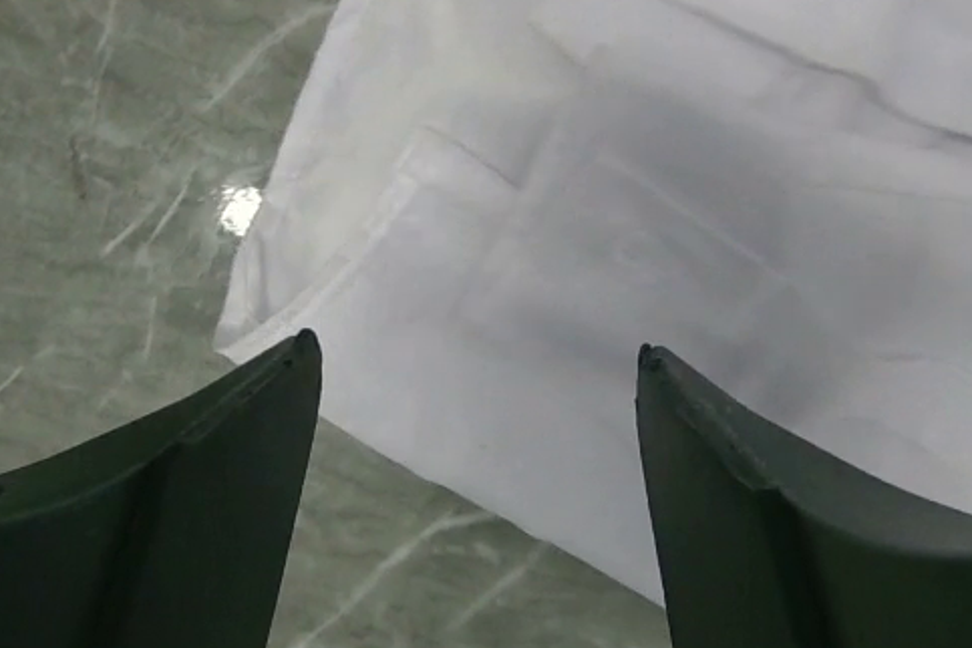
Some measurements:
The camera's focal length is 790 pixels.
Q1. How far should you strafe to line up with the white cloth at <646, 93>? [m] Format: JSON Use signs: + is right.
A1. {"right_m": 0.042}

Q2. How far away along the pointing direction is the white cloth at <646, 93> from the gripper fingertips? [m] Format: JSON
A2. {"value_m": 0.092}

